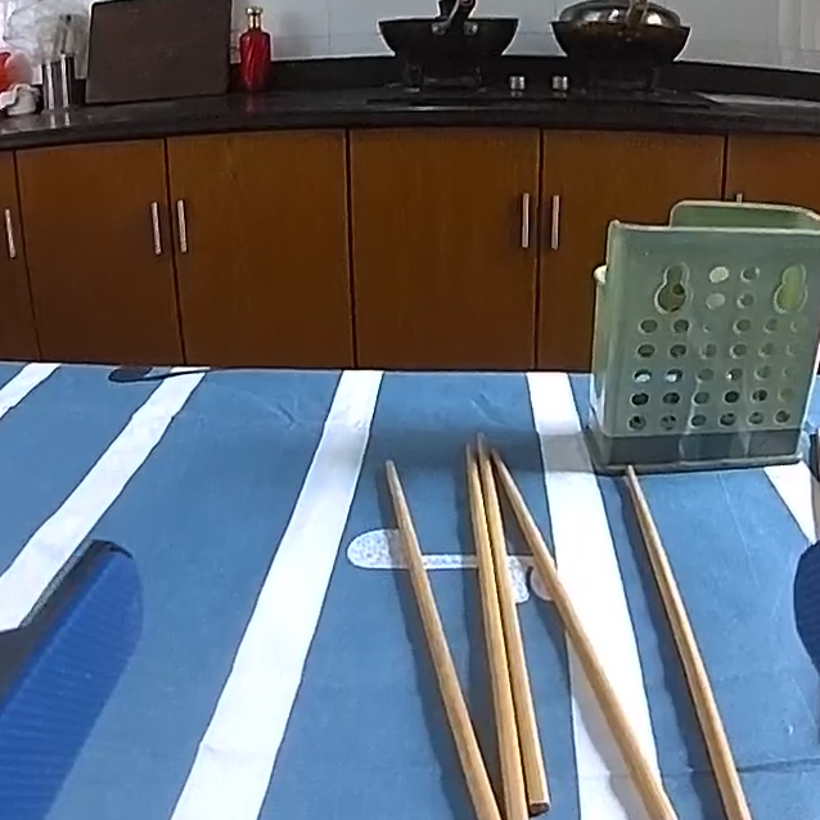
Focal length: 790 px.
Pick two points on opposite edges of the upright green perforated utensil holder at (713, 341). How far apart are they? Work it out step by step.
Actual span ≈ 15.1 cm
Edges: (709, 463), (722, 202)
Apparent span = √((722 − 709)² + (463 − 202)²) = 261 px
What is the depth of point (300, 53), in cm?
195.7
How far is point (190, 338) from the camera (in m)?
1.611
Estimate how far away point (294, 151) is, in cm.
148.6
